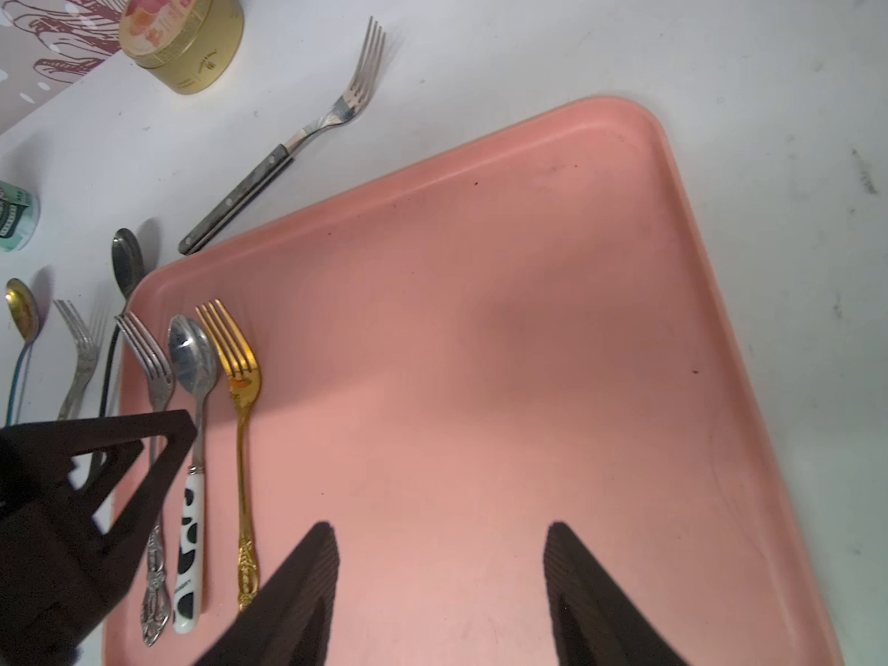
1. What lateral offset separates the pink tray @ column 479, row 315 from the gripper's fingertips (inches)?
Relative to the jaws, the side-to-side position of the pink tray @ column 479, row 315 is 0.9in to the right.
2. What lateral offset separates the ornate silver fork @ column 87, row 345 from the gripper's fingertips (inches)?
Relative to the jaws, the side-to-side position of the ornate silver fork @ column 87, row 345 is 11.9in to the left.
3. How far does the hand need to go straight ahead to be even with the pink tray @ column 479, row 315 (inches)?
To be level with the pink tray @ column 479, row 315, the gripper must still advance 5.0in.
